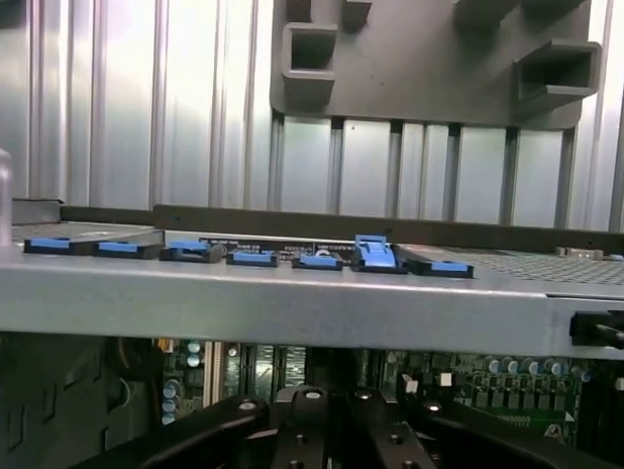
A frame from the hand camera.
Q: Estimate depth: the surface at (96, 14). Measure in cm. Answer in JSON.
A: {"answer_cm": 25.5}
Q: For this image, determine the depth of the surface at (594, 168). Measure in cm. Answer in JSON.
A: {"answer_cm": 27.1}
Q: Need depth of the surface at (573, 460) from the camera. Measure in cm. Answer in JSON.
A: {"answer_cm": 7.7}
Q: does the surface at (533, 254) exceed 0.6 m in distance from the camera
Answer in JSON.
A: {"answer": false}
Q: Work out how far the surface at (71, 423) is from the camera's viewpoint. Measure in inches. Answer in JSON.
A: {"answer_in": 6.4}
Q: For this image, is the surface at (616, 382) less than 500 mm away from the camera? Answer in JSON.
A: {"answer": true}
